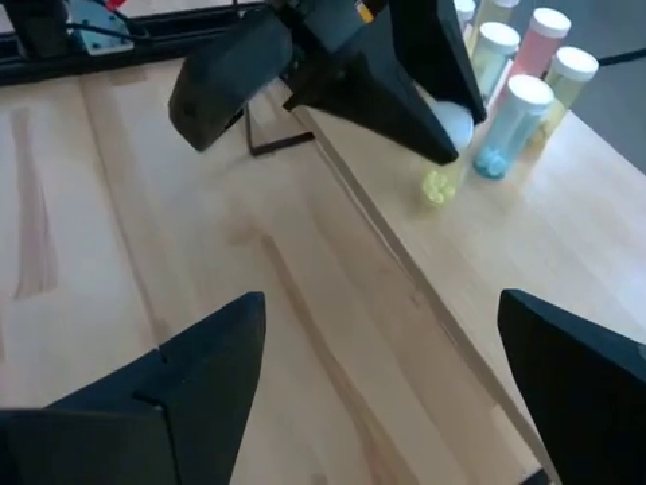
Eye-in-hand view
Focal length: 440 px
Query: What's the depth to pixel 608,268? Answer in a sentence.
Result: The range from the camera to pixel 608,268 is 0.240 metres.
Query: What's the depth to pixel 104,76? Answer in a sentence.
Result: The range from the camera to pixel 104,76 is 0.526 metres.
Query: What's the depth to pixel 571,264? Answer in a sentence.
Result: The range from the camera to pixel 571,264 is 0.240 metres.
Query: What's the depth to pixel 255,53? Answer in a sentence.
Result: The range from the camera to pixel 255,53 is 0.139 metres.
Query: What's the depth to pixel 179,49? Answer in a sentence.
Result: The range from the camera to pixel 179,49 is 0.551 metres.
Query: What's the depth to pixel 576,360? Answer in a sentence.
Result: The range from the camera to pixel 576,360 is 0.074 metres.
